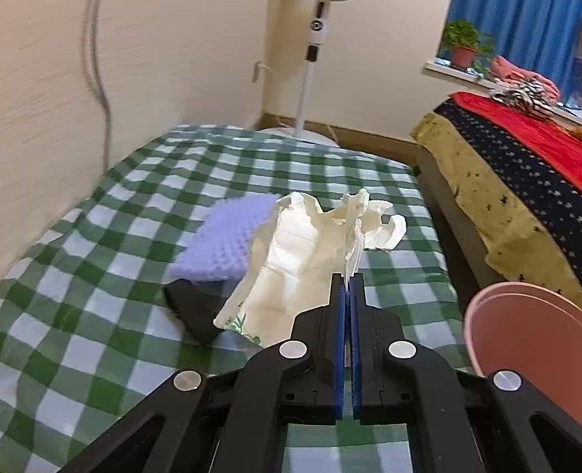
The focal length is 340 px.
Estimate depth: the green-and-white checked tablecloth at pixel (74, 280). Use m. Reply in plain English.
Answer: From the viewpoint of this photo, the green-and-white checked tablecloth at pixel (74, 280) is 0.274 m away.
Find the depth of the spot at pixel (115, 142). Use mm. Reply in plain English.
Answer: In camera coordinates, the spot at pixel (115, 142) has a depth of 446 mm.
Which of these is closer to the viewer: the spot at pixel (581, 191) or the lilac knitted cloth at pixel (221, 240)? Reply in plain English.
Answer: Of the spot at pixel (581, 191) and the lilac knitted cloth at pixel (221, 240), nearest the camera position is the lilac knitted cloth at pixel (221, 240).
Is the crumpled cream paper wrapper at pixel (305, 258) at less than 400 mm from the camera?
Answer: Yes.
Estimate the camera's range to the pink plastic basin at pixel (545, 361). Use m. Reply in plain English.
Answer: The z-distance from the camera to the pink plastic basin at pixel (545, 361) is 0.372 m.
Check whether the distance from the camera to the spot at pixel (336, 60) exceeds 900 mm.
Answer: Yes.
